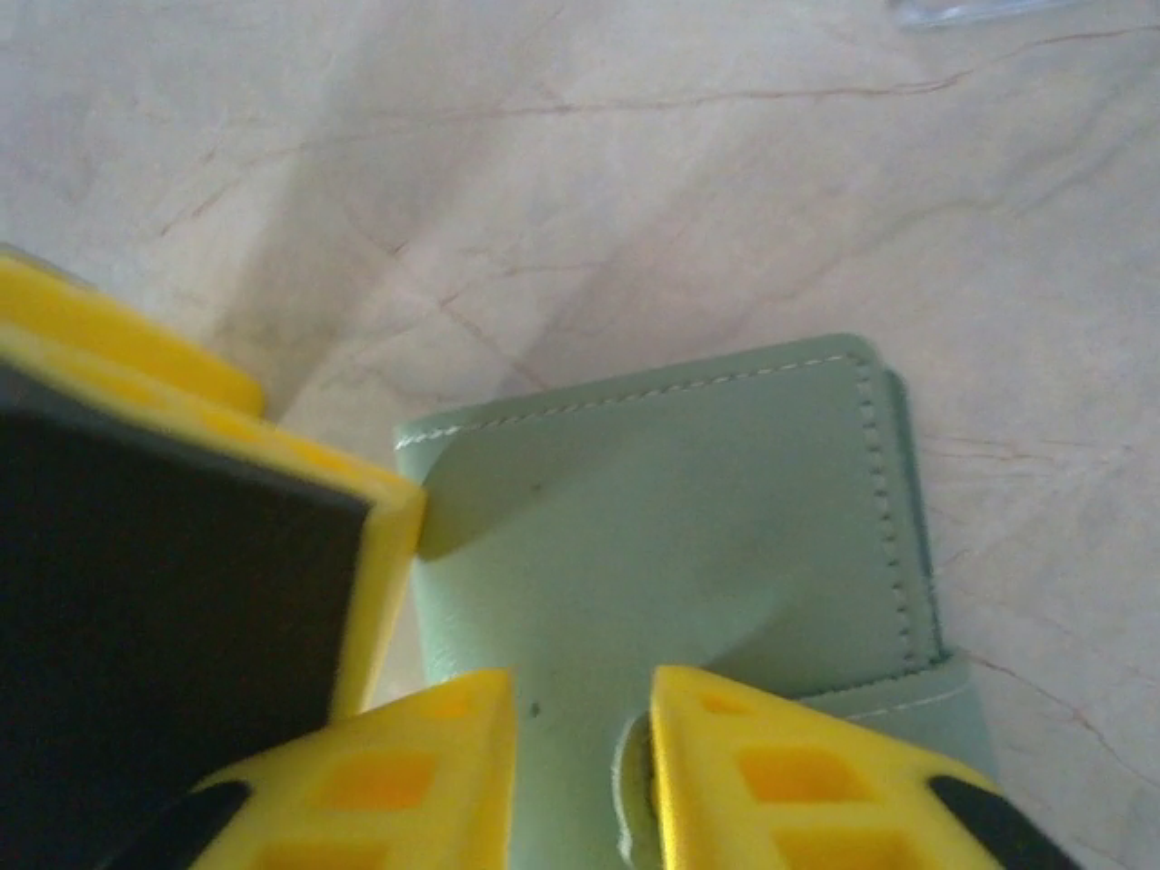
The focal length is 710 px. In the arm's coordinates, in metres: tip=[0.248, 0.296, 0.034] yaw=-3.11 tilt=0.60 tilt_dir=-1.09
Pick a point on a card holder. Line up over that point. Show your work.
Card holder: pixel (689, 508)
Where the gripper would land: (591, 696)
Gap right in the picture ≈ 0.014 m
Gap up in the picture ≈ 0.026 m
Picture right, in the arm's axes = (cos(yaw), sin(yaw)) = (cos(-3.11), sin(-3.11)) = (-1.000, -0.032)
Picture up, in the arm's axes = (-sin(yaw), cos(yaw)) = (0.032, -1.000)
Move = gap right × picture right + gap up × picture up = 0.014 × (-1.000, -0.032) + 0.026 × (0.032, -1.000) = (-0.013, -0.026) m
Goal = tip + move = (0.248, 0.296) + (-0.013, -0.026) = (0.235, 0.270) m
Length of the move = √((-0.013)² + (-0.026)²) = 0.029 m
Lined up already (within 0.02 m)? 0.029 ≥ 0.02, so no
